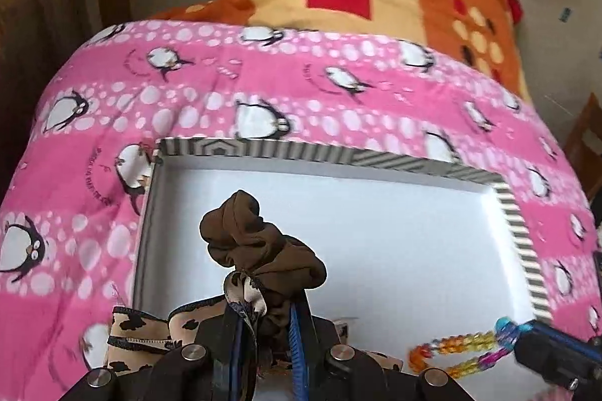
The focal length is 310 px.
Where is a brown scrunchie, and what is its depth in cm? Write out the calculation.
Position in the image: (283, 266)
Edges: (222, 204), (290, 298)
Apparent size = sqrt((290 - 222)^2 + (298 - 204)^2) = 116 px
Actual size ≈ 4.3 cm
Depth = focal length * actual size / apparent size = 310 * 4.3 / 116 = 11.5 cm
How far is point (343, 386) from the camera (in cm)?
7.1
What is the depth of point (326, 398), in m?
0.067
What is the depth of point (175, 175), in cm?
22.3
